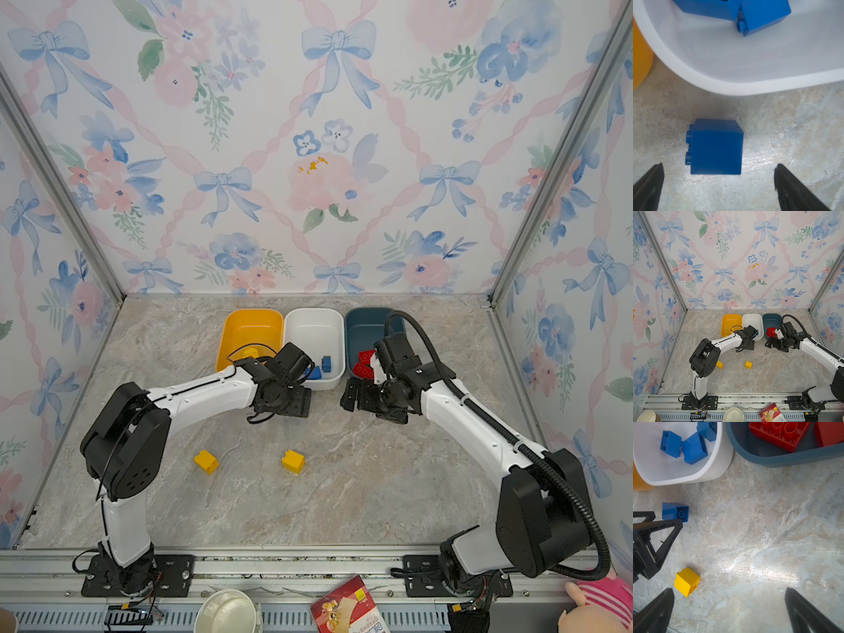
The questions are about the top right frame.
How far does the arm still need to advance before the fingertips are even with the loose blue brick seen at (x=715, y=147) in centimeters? 1.2 centimeters
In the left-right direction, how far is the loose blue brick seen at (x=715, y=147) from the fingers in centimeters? left: 0.1 centimeters
